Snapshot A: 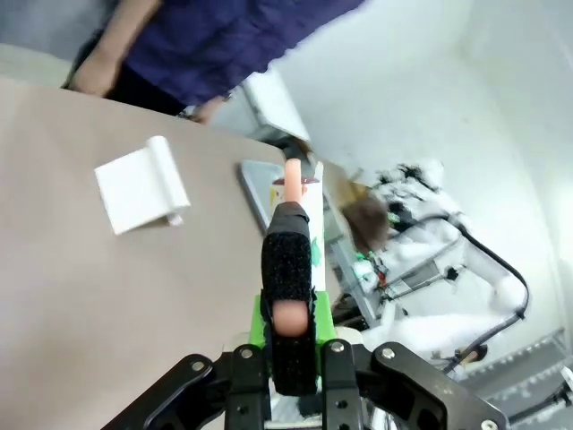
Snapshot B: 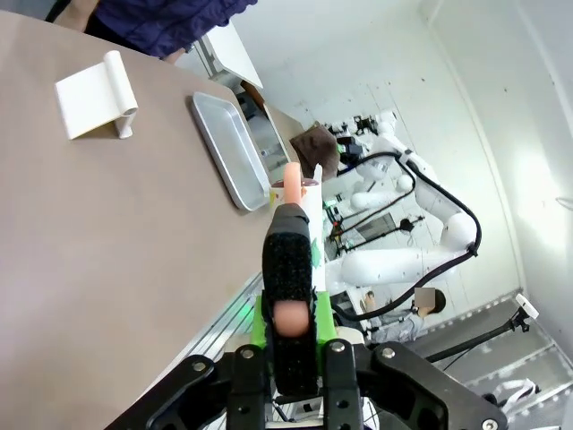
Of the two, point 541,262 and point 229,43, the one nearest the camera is point 229,43.
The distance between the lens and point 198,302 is 0.544 m.
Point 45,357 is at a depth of 0.248 m.
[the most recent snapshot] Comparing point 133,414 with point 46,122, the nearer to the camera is point 133,414.
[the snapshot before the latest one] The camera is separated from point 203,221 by 0.602 m.
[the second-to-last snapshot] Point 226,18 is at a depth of 0.516 m.
